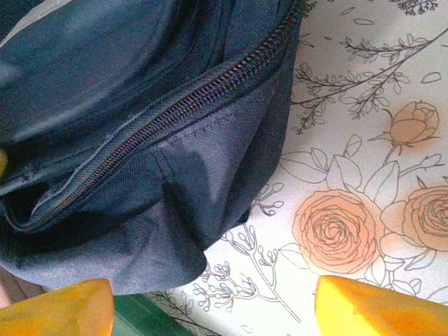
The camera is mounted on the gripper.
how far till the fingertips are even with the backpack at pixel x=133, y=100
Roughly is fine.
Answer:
Roughly 79 millimetres ahead of the tips.
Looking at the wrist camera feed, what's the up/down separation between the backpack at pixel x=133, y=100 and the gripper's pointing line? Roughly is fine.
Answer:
Should be 36 millimetres up.
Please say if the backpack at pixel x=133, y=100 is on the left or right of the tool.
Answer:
Left, I think.
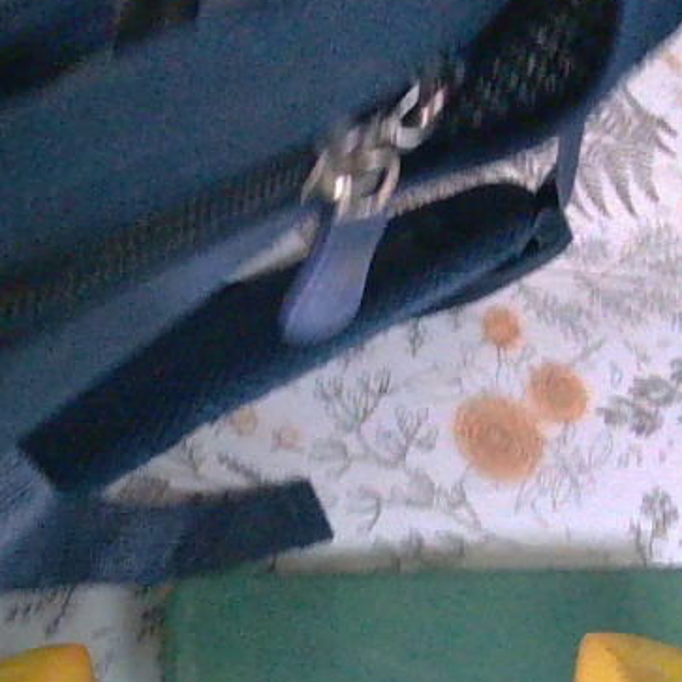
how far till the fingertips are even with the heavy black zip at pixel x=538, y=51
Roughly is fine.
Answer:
Roughly 30 millimetres ahead of the tips.
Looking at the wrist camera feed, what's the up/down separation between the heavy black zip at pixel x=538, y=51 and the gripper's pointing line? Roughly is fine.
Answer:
Should be 72 millimetres up.
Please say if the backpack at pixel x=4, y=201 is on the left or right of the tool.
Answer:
Left, I think.
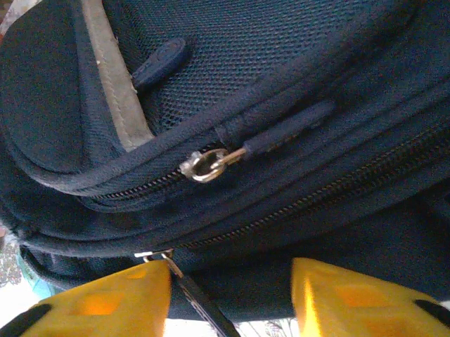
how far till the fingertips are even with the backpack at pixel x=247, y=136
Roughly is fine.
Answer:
Roughly 8 millimetres ahead of the tips.
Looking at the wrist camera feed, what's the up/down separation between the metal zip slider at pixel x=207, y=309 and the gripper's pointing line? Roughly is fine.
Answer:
Should be 9 millimetres down.
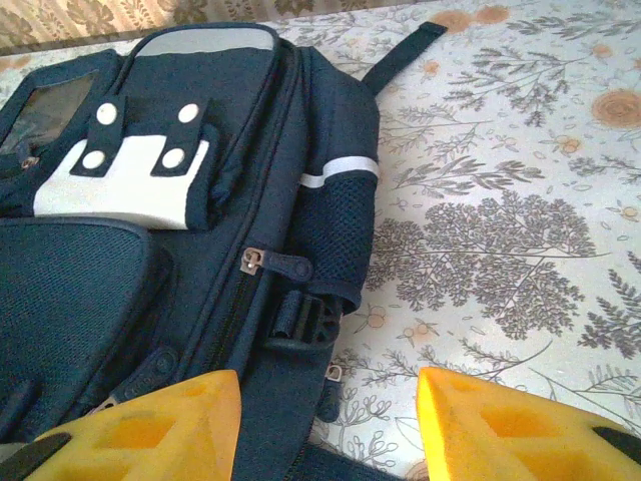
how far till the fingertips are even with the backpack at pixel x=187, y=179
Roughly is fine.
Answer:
Roughly 140 millimetres ahead of the tips.
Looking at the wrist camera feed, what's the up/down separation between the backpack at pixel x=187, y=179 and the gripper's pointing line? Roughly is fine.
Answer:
Should be 11 millimetres up.
